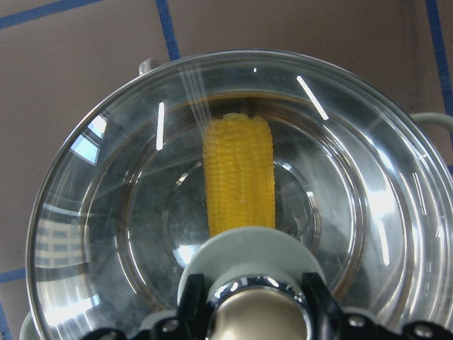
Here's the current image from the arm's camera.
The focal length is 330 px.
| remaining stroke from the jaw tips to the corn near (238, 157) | 6.6 centimetres |
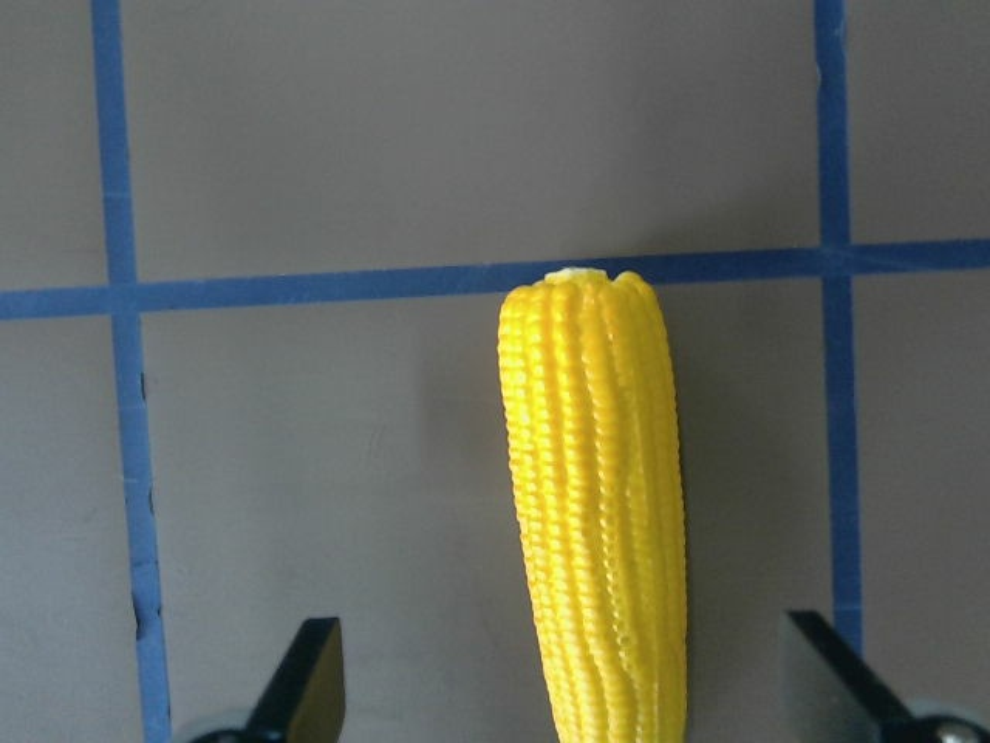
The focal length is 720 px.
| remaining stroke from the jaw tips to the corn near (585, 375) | 4.1 centimetres |
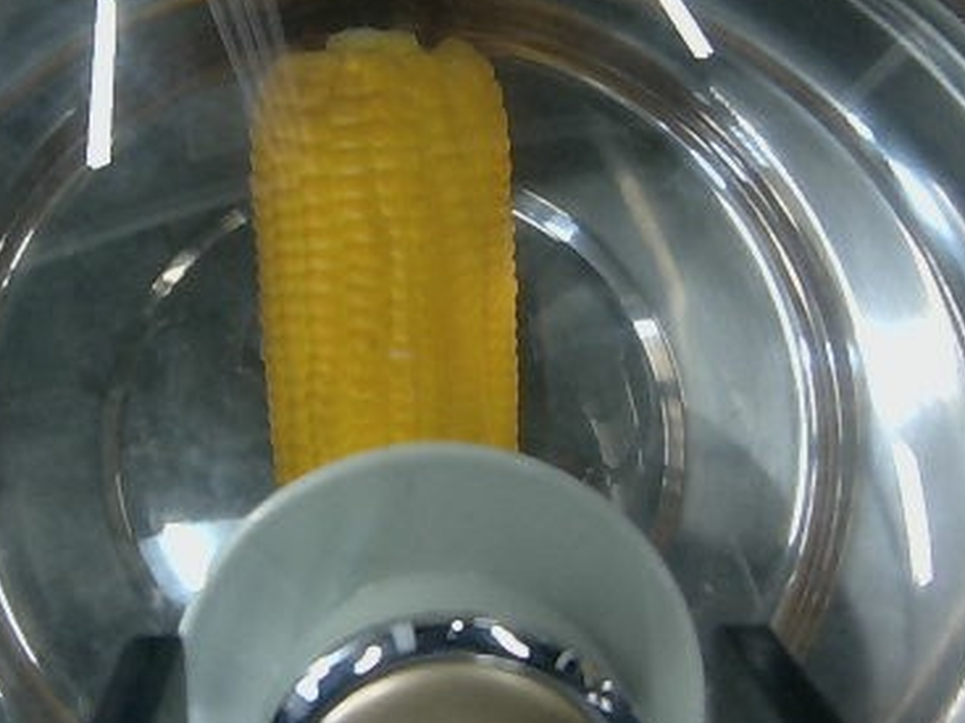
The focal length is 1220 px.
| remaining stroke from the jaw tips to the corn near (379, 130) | 6.8 centimetres |
